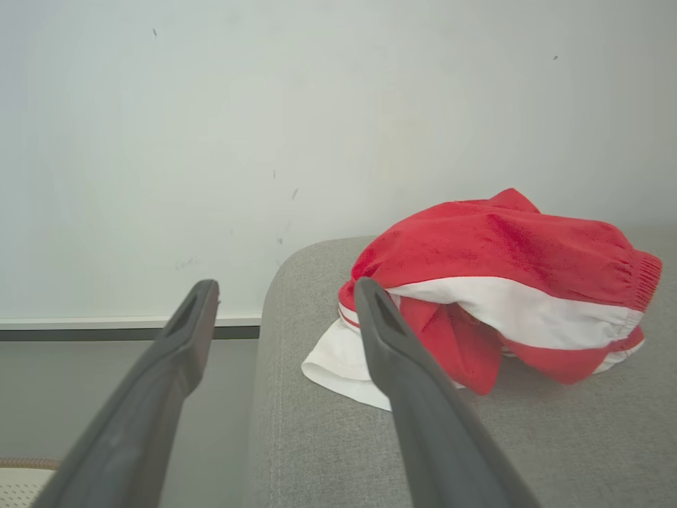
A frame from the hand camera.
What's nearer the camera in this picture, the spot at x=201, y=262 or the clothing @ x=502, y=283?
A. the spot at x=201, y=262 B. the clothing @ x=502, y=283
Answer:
B
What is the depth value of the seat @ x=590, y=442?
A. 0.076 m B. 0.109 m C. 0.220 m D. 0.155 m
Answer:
C
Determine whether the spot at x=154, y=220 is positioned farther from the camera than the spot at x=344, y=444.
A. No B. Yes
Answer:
B
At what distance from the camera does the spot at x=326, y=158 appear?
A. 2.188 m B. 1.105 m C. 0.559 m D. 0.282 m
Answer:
C
